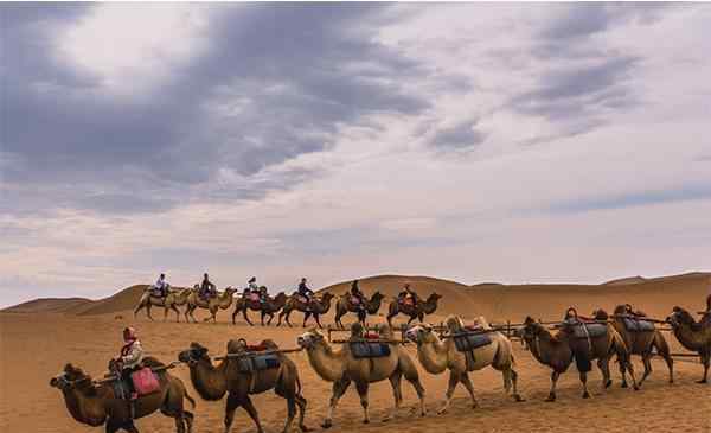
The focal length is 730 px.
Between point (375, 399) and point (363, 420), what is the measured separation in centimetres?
322

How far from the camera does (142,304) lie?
118ft

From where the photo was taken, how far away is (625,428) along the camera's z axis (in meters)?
13.2

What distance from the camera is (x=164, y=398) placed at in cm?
1286

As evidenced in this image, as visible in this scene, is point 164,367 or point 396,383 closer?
point 164,367

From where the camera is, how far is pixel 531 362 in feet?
82.9

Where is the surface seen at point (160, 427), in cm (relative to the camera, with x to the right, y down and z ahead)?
(-420, 455, 1570)

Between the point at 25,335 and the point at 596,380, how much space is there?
20627 millimetres

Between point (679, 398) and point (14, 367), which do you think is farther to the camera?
point (14, 367)

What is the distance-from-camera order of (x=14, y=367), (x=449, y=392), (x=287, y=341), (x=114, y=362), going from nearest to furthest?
1. (x=114, y=362)
2. (x=449, y=392)
3. (x=14, y=367)
4. (x=287, y=341)

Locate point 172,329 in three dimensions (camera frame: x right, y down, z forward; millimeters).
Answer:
(-7668, 4715, 30484)

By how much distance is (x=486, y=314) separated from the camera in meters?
60.4

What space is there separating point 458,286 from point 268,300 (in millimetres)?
44907

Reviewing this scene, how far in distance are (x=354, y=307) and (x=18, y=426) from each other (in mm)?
19102

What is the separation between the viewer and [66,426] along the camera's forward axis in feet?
52.4

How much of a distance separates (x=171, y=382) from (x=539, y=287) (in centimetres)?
6087

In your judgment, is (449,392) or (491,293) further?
(491,293)

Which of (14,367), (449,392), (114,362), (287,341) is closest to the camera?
(114,362)

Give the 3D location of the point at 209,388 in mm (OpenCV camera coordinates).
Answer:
(-2694, 3163, 13398)

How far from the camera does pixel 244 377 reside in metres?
13.9

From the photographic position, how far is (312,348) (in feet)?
47.5

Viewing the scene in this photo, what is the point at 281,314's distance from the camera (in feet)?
117

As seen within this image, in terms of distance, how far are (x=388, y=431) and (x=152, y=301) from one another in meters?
24.4
